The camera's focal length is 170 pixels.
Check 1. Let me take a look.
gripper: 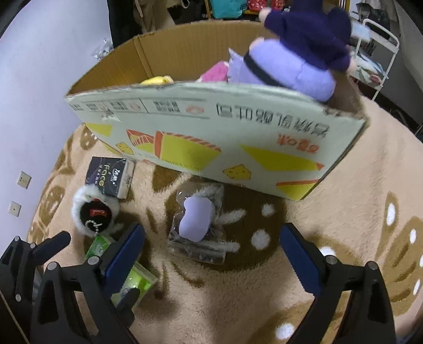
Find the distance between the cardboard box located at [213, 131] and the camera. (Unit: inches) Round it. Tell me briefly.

Roughly 4 inches.

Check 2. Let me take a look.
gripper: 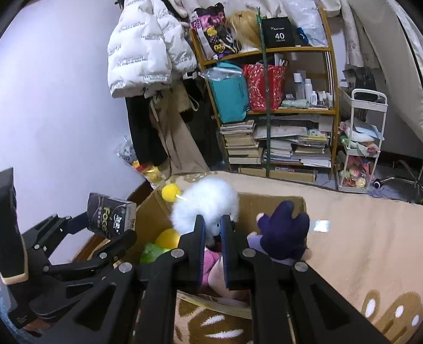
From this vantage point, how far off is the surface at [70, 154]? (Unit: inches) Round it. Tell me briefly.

I'd say 30 inches.

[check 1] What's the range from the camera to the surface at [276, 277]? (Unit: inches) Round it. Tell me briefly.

Around 5 inches.

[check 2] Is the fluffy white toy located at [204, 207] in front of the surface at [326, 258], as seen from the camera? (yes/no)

yes

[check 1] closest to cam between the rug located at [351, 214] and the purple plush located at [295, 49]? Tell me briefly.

The purple plush, I think.

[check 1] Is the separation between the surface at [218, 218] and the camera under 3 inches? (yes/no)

no

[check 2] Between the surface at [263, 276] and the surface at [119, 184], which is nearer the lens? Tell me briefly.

Looks like the surface at [263, 276].

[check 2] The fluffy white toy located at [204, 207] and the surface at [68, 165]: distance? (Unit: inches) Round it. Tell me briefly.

Roughly 43 inches.

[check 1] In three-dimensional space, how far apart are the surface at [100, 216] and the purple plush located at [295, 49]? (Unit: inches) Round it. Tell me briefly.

About 8 inches.

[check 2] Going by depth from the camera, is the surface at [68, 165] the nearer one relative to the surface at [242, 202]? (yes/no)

no

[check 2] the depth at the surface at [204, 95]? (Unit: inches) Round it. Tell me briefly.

I'd say 41 inches.

